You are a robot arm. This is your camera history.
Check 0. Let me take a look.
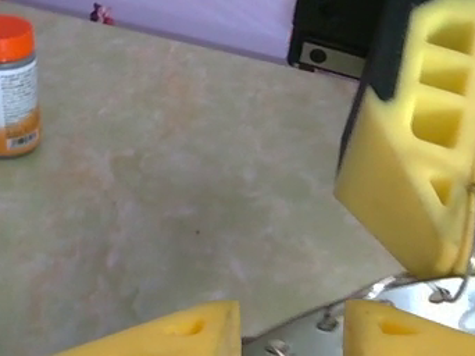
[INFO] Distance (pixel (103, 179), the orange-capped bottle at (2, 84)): 4.3 in.
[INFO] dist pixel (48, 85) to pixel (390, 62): 20.6 in.
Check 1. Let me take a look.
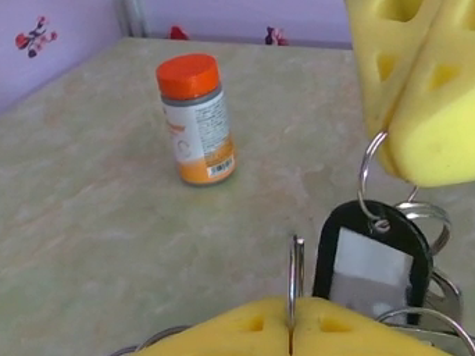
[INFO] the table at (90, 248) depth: 17.9 in.
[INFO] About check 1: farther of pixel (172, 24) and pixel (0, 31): Pixel (172, 24).
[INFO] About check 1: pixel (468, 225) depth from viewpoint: 15.9 in.
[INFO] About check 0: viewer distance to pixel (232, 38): 29.8 in.
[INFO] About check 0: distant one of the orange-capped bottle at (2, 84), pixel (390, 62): The orange-capped bottle at (2, 84).
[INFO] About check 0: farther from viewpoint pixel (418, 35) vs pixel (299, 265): Pixel (299, 265).
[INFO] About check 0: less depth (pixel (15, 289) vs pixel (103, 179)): Pixel (15, 289).
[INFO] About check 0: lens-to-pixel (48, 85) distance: 22.8 in.
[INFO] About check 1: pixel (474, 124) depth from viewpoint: 3.4 in.
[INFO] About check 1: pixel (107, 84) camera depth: 28.3 in.
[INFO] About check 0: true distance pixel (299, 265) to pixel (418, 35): 12.3 in.
